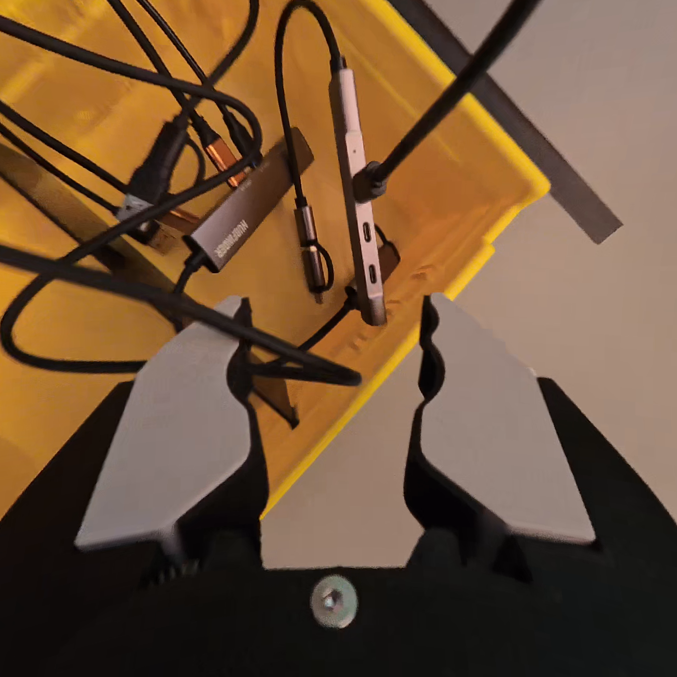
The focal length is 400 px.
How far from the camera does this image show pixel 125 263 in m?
0.20

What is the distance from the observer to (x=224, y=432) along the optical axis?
8.0 centimetres

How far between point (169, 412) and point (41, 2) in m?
0.19

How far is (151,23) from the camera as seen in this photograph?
205 mm

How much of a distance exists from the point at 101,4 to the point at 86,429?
0.676ft

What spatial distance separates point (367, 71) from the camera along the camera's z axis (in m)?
0.17

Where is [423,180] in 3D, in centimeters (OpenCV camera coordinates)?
(4.5, -8.4, 20.8)

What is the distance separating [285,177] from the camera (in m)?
0.22

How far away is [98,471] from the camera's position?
72mm

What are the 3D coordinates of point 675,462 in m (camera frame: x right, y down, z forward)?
(0.251, 0.091, 0.304)

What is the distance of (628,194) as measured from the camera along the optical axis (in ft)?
0.89

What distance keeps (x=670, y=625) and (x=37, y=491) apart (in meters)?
0.10

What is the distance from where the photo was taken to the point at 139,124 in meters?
0.23

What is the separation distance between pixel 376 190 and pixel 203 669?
0.15 m

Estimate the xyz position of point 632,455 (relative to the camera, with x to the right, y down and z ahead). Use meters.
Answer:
(0.210, 0.082, 0.291)

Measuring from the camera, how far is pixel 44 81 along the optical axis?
18.3cm
